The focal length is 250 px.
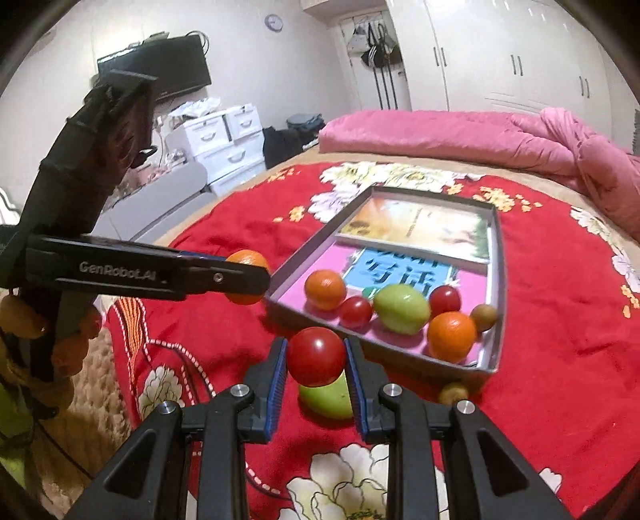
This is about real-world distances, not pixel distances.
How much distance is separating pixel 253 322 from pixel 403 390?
0.662ft

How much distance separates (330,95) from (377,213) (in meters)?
2.984

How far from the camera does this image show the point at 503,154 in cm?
47.6

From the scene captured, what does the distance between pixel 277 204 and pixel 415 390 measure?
1.357 feet

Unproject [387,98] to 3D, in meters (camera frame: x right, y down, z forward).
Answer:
(0.924, -2.402, 2.491)

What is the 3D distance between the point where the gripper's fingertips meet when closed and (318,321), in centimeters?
6.9

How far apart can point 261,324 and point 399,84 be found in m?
3.424

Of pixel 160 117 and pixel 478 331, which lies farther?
pixel 160 117

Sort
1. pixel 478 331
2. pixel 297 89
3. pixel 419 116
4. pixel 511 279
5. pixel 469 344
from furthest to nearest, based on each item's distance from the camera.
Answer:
pixel 297 89, pixel 419 116, pixel 511 279, pixel 478 331, pixel 469 344

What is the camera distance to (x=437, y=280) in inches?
9.61

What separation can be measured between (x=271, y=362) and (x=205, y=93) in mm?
2036

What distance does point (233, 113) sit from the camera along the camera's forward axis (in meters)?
1.219

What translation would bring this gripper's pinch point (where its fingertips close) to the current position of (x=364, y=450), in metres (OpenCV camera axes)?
(0.032, 0.083, 0.011)

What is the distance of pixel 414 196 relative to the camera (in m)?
0.378

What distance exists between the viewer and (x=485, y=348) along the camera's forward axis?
0.167 metres

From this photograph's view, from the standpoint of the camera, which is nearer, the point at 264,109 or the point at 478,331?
the point at 478,331

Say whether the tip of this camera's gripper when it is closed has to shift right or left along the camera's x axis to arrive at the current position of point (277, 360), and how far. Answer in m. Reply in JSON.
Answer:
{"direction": "left", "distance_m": 0.018}

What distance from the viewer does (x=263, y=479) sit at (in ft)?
0.438

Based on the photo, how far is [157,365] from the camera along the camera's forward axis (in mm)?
236

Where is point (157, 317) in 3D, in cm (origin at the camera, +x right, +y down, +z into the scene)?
(-22.3, 5.2, 28.7)

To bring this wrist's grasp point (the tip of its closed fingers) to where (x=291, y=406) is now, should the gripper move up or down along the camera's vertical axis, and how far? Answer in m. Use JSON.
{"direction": "down", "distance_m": 0.065}

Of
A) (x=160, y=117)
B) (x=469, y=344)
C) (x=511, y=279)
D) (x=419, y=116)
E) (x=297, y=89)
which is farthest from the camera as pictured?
(x=297, y=89)

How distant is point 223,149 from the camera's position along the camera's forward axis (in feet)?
4.146

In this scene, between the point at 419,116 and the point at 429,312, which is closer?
the point at 429,312

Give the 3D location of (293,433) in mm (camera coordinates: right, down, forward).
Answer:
(-19, 117, 161)

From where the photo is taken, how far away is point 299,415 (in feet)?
0.563

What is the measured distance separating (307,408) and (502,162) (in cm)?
76.4
